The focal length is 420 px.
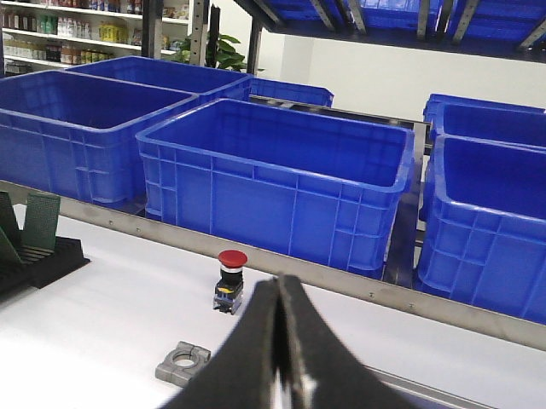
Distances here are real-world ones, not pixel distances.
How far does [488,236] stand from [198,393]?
0.564m

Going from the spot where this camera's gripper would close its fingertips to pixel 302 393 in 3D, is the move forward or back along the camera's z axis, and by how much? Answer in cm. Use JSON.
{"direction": "back", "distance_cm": 5.0}

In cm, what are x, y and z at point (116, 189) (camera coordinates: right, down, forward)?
(-27.5, -0.9, 75.4)

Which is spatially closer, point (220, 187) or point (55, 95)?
point (220, 187)

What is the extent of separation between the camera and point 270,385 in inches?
2.67

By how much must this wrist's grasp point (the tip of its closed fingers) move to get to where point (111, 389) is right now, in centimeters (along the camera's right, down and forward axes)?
(-15.9, 15.9, 29.8)

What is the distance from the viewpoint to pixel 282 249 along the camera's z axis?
66.8 centimetres

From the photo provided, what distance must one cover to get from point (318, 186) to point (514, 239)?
0.257 metres

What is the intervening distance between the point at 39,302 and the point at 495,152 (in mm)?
784

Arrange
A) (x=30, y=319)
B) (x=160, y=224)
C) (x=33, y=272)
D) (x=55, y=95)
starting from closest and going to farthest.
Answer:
(x=30, y=319) < (x=33, y=272) < (x=160, y=224) < (x=55, y=95)

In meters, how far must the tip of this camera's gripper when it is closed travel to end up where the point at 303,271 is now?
0.547

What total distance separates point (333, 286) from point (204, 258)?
0.215 meters

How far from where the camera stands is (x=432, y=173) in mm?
663

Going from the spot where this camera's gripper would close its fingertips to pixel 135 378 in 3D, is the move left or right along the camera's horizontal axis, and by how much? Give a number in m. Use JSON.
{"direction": "left", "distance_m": 0.141}

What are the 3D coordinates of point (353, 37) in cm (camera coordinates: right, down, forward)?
(46.6, -87.9, 236.6)

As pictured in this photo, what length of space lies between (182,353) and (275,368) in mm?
419

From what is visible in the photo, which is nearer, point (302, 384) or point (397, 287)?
point (302, 384)

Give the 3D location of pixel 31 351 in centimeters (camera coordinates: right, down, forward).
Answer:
(-25.4, 16.7, 45.1)

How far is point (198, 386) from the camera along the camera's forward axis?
0.222 feet

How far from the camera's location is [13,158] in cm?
78.7

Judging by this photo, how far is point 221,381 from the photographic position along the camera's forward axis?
0.069 metres

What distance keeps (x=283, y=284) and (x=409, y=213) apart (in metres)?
0.764

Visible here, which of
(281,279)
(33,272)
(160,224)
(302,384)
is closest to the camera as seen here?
(302,384)

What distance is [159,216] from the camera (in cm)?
72.7

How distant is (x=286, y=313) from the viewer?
0.093m

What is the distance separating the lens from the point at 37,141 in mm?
748

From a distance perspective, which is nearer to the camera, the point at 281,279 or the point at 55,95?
the point at 281,279
